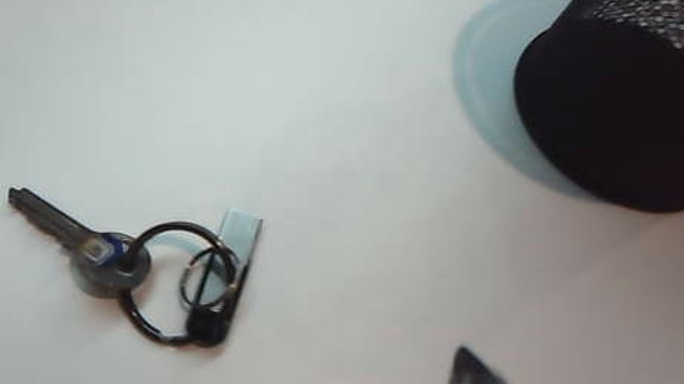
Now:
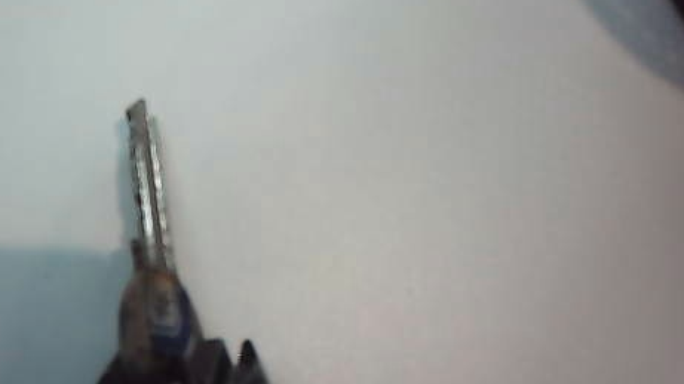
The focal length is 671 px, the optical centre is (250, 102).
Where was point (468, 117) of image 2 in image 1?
[392, 179]
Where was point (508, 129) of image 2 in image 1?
[415, 188]
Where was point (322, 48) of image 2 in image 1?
[314, 133]
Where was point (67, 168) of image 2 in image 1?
[170, 180]
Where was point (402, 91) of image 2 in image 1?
[357, 161]
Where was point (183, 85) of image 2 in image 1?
[235, 145]
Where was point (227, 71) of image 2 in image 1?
[260, 140]
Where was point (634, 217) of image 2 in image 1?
[484, 244]
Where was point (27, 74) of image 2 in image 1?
[154, 131]
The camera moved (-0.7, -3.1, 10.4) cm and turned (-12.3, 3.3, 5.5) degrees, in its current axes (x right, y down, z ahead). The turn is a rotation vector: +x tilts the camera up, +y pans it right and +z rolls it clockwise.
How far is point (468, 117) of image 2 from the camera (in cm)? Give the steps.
Match in image 1: (392, 179)
Lens distortion: small
Without the rotation = (392, 179) rotated by (12.3, -3.3, -5.5) degrees = (352, 23)
Parallax in x = 352 - 468 = -116 px
Pixels from centre = 352 - 250 = 102 px
Depth = (focal length * move right - pixels from centre * move ahead) / parallax = (671 * (-0.7) - 102 * 10.4) / (-116) = (-469.7 - 1060.8) / (-116) = -1530.5 / (-116) = 13.2 cm
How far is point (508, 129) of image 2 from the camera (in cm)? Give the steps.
Match in image 1: (415, 188)
Lens distortion: small
Without the rotation = (415, 188) rotated by (12.3, -3.3, -5.5) degrees = (375, 29)
Parallax in x = 375 - 508 = -133 px
Pixels from centre = 375 - 250 = 125 px
Depth = (focal length * move right - pixels from centre * move ahead) / parallax = (671 * (-0.7) - 125 * 10.4) / (-133) = (-469.7 - 1300) / (-133) = -1769.7 / (-133) = 13.3 cm
